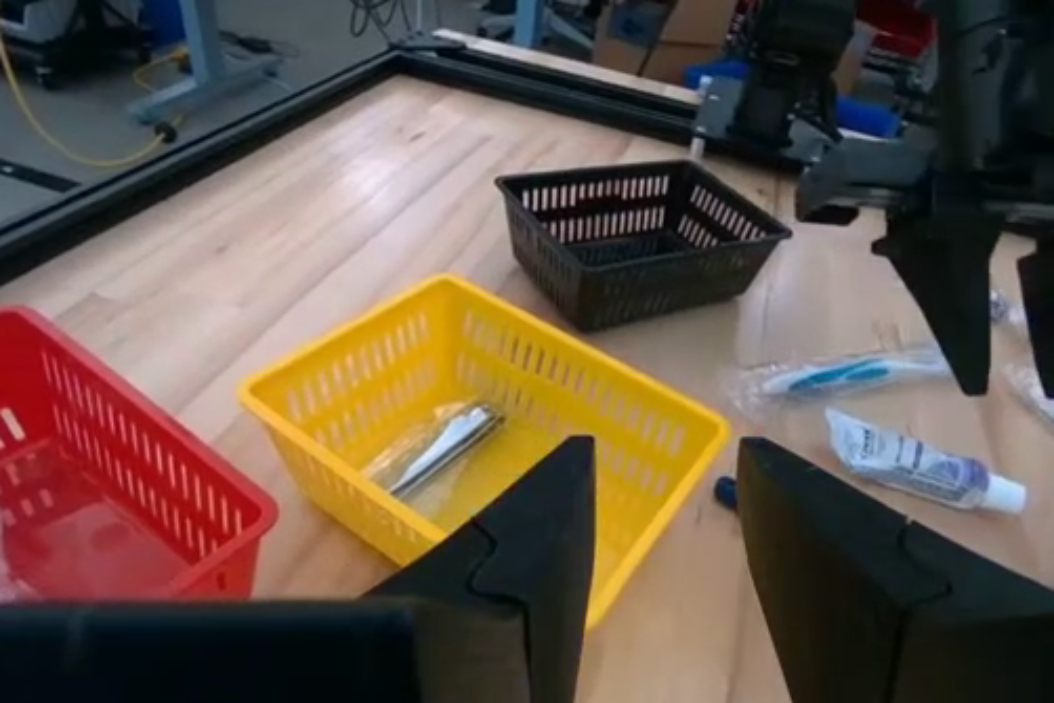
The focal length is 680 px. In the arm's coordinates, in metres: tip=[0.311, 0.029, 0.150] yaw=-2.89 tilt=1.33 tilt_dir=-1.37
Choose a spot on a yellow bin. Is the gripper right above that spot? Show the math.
Yellow bin: pixel (490, 424)
Going straight down, the gripper lands: below the image
Error right in the image ≈ -0.041 m
Error up in the image ≈ 0.159 m
Image right, in the arm's axes = (cos(yaw), sin(yaw)) = (cos(-2.89), sin(-2.89)) = (-0.969, -0.249)
Image up, in the arm's axes = (-sin(yaw), cos(yaw)) = (0.249, -0.969)
Move = error right × image right + error up × image up = -0.041 × (-0.969, -0.249) + 0.159 × (0.249, -0.969) = (0.079, -0.144) m
Goal = tip + move = (0.311, 0.029) + (0.079, -0.144) = (0.390, -0.115) m
Distance to move = √(0.079² + (-0.144)²) = 0.164 m
Lined up (within 0.02 m)? 0.164 ≥ 0.02, so no
